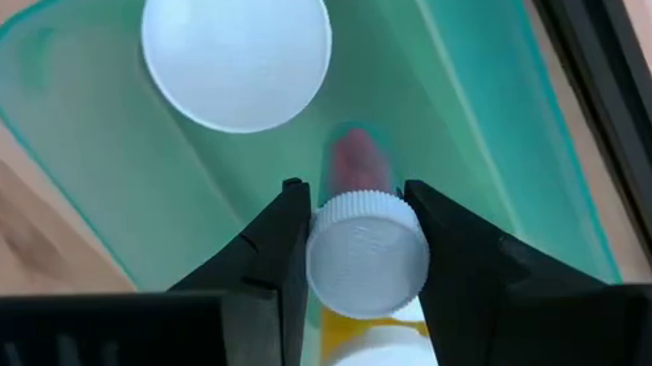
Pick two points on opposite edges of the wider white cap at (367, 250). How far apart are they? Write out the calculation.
True size: about 2.7 cm
Edge pixels: (367, 192), (367, 318)
Apparent size = 318 - 192 = 126 px
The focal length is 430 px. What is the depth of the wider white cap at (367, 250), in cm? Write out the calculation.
Depth = focal length * true size / apparent size = 430 * 2.7 / 126 = 9.2 cm
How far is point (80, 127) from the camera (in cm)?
17.4
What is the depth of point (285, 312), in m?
0.068
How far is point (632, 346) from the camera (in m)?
0.038
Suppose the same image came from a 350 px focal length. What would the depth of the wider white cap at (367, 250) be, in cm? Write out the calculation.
Depth = focal length * true size / apparent size = 350 * 2.7 / 126 = 7.5 cm
